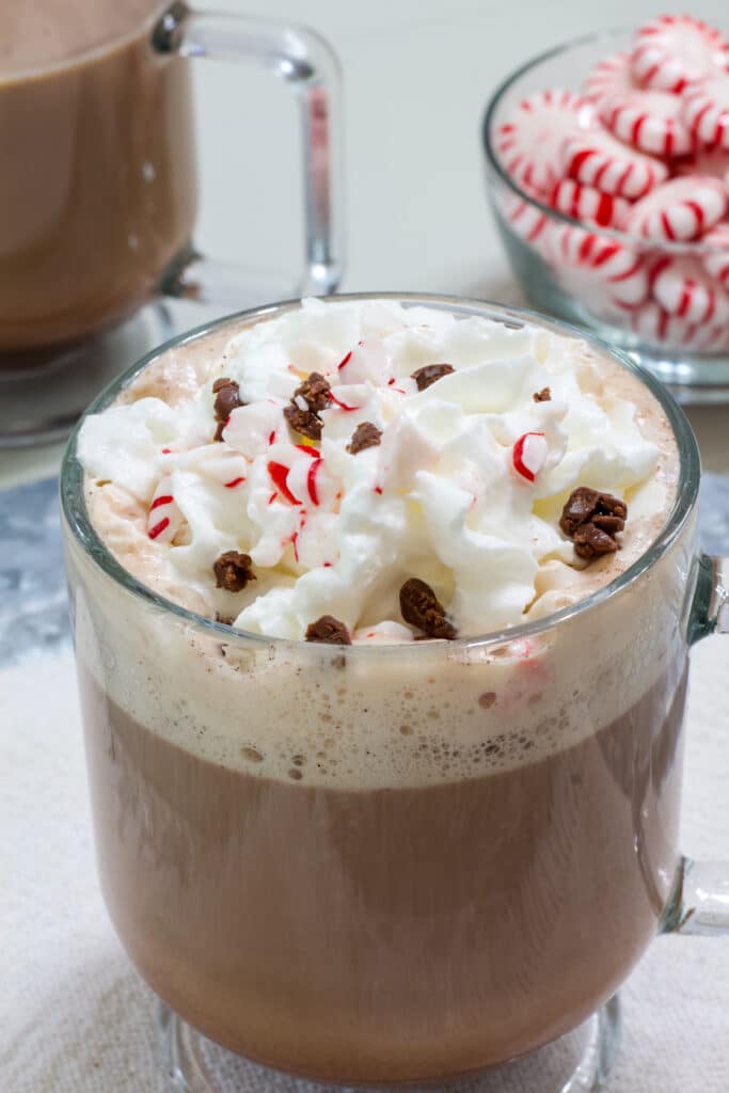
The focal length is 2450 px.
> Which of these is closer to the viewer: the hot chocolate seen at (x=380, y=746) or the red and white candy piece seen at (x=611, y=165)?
hot chocolate
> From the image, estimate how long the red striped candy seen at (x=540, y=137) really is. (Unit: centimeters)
2
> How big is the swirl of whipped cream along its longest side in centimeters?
7
